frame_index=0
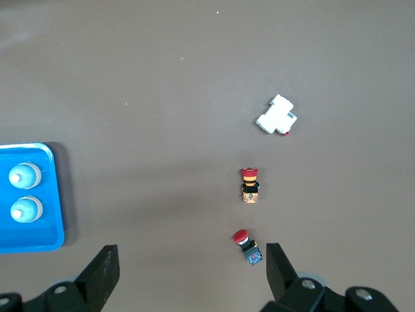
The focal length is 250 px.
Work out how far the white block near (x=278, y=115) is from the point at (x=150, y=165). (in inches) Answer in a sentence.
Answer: The straight-line distance between the white block near (x=278, y=115) and the point at (x=150, y=165) is 12.4 inches.
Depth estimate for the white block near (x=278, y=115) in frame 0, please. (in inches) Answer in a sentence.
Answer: The distance between the lens and the white block near (x=278, y=115) in frame 0 is 21.2 inches.
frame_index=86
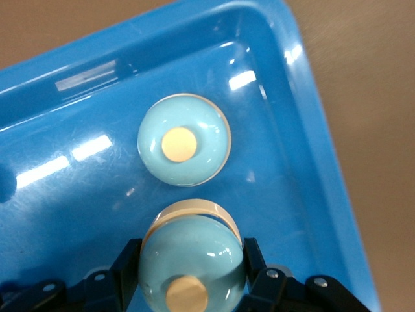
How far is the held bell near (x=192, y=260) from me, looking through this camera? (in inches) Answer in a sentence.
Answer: The held bell near (x=192, y=260) appears at a camera distance of 4.5 inches.
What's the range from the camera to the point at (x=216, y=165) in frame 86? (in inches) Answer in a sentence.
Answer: From where the picture was taken, the point at (x=216, y=165) in frame 86 is about 6.2 inches away.
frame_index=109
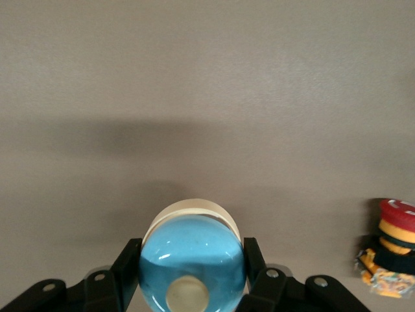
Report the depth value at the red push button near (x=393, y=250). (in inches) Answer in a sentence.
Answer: The z-distance from the camera to the red push button near (x=393, y=250) is 7.9 inches.
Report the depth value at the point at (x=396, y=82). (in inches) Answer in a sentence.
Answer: The point at (x=396, y=82) has a depth from the camera of 7.9 inches.
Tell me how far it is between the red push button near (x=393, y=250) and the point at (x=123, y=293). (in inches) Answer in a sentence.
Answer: The segment joining the red push button near (x=393, y=250) and the point at (x=123, y=293) has a length of 8.1 inches.
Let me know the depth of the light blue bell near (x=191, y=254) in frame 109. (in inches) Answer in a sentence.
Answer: The distance from the camera to the light blue bell near (x=191, y=254) in frame 109 is 4.6 inches.
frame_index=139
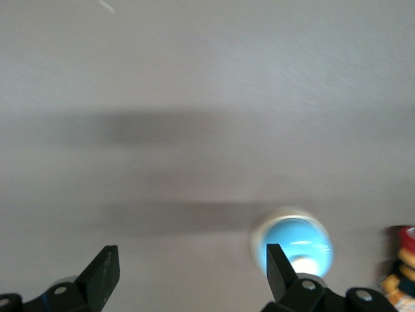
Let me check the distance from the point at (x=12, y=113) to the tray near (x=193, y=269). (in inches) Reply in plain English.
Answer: Straight-line distance, the point at (x=12, y=113) to the tray near (x=193, y=269): 8.5 inches.
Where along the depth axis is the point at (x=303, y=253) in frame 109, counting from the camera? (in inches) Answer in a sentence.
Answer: The picture puts the point at (x=303, y=253) in frame 109 at a depth of 9.0 inches.
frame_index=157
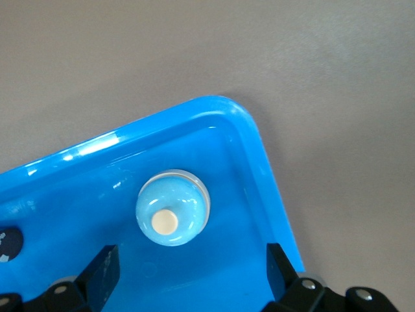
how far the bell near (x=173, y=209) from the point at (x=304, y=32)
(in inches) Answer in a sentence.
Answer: The 3D distance between the bell near (x=173, y=209) and the point at (x=304, y=32) comes to 6.9 inches.
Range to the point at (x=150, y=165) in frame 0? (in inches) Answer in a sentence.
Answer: The point at (x=150, y=165) in frame 0 lies at roughly 23.6 inches from the camera.
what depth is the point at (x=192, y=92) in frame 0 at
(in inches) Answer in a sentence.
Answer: The camera's distance to the point at (x=192, y=92) in frame 0 comes out to 22.7 inches.
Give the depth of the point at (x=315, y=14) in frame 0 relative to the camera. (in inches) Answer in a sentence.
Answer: The point at (x=315, y=14) in frame 0 has a depth from the camera of 21.4 inches.
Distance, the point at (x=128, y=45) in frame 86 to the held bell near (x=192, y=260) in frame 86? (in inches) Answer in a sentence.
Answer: The real-world distance between the point at (x=128, y=45) in frame 86 and the held bell near (x=192, y=260) in frame 86 is approximately 4.9 inches.
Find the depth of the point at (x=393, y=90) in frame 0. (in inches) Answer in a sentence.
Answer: The point at (x=393, y=90) in frame 0 sits 21.7 inches from the camera.
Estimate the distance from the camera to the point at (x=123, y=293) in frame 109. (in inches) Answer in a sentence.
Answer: The range from the camera to the point at (x=123, y=293) in frame 109 is 4.7 inches.
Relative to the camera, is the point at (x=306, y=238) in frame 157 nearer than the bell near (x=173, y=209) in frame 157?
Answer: no
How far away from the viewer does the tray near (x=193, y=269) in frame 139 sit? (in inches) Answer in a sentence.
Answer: Looking through the camera, the tray near (x=193, y=269) in frame 139 is about 9.5 inches away.
